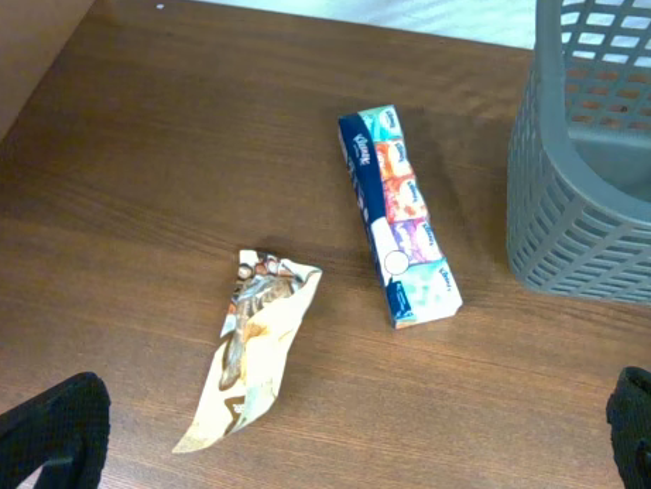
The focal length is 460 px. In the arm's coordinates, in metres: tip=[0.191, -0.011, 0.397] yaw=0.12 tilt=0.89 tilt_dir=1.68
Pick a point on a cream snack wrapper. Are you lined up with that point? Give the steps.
Cream snack wrapper: at (277, 281)
Going straight down, the gripper lands at: (371, 438)
Error right in the image ~ -0.101 m
Error up in the image ~ 0.147 m
Image right, in the arm's axes = (cos(yaw), sin(yaw)) = (cos(0.12), sin(0.12)) = (0.993, 0.120)
Image up, in the arm's axes = (-sin(yaw), cos(yaw)) = (-0.120, 0.993)
Move = error right * image right + error up * image up = -0.101 * (0.993, 0.120) + 0.147 * (-0.120, 0.993) = (-0.118, 0.134) m
Target = tip + move = (0.191, -0.011) + (-0.118, 0.134) = (0.073, 0.123) m
Distance to move = sqrt((-0.118)**2 + 0.134**2) = 0.179 m
Lined up (within 0.02 m)? 0.179 >= 0.02, so no
